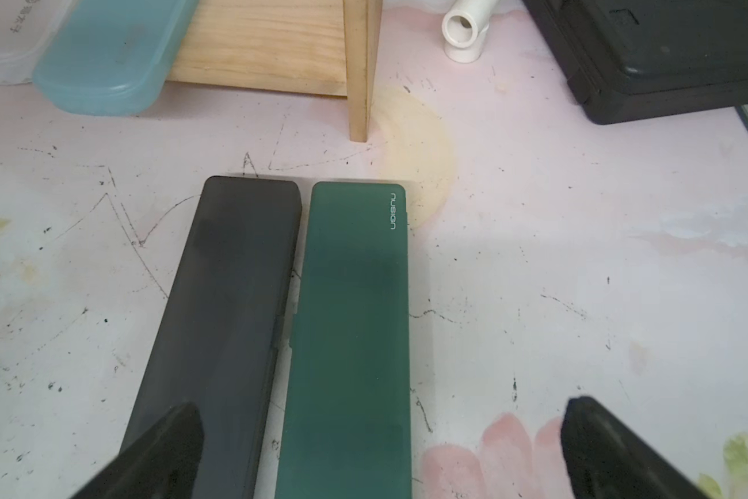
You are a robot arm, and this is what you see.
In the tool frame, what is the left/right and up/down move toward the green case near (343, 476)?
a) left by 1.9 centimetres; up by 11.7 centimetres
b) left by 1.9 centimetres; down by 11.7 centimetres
b)
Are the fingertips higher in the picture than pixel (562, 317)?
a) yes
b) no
b)
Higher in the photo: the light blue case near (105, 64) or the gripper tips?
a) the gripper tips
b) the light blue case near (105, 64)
b)
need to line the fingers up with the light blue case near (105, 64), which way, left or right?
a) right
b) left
b)
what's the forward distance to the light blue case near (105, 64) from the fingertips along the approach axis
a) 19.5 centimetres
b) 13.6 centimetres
a)
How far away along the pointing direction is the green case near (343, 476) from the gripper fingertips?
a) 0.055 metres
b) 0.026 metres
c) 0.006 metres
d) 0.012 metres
a)
